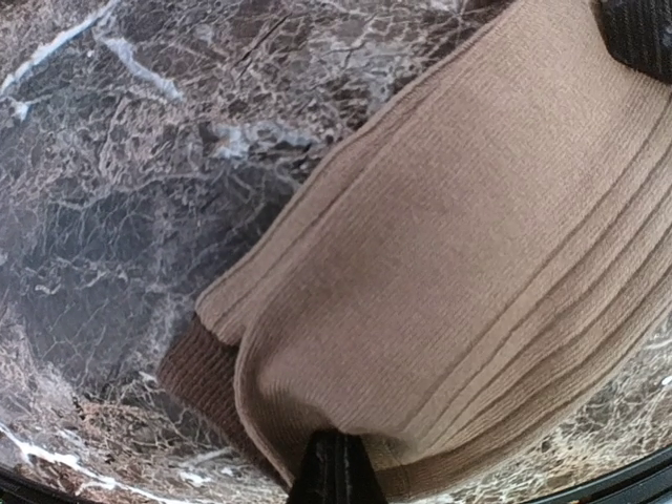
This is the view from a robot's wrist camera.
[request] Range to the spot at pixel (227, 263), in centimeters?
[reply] about 8.7 centimeters
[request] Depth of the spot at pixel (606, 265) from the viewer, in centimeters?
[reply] about 7.2 centimeters
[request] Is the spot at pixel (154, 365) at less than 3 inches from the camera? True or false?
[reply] false
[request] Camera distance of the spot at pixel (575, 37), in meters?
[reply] about 0.061 meters
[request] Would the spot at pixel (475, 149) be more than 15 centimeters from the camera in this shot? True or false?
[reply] false
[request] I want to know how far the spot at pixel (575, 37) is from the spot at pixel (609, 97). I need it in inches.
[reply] about 0.7 inches
